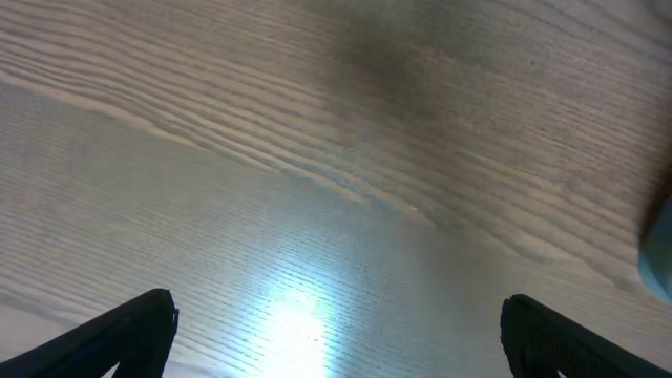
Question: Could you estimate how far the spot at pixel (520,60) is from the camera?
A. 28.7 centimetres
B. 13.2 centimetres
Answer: A. 28.7 centimetres

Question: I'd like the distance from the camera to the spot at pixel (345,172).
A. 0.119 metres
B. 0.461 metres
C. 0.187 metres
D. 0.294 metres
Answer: D. 0.294 metres

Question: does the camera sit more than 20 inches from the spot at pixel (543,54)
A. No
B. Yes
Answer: A. No

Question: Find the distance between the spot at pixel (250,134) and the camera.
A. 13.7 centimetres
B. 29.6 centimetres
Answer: B. 29.6 centimetres

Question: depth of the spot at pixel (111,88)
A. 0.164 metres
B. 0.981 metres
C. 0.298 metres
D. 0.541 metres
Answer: C. 0.298 metres

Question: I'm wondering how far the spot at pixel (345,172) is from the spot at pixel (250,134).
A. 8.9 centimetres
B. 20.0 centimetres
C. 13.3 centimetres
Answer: A. 8.9 centimetres

